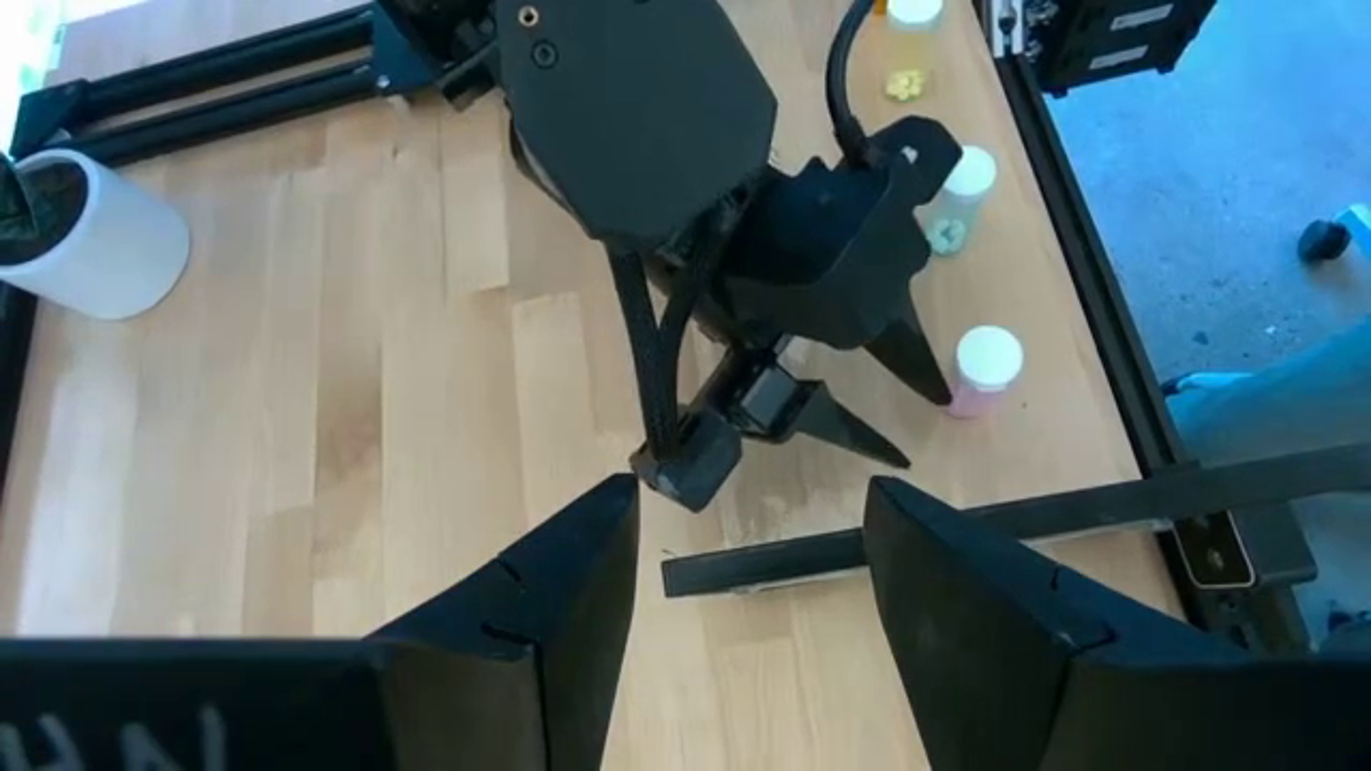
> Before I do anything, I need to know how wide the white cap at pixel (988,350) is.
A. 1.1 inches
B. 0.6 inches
A
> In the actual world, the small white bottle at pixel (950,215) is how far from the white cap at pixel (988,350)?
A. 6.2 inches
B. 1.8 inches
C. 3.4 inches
C
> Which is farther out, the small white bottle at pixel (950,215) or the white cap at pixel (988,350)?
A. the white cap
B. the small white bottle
B
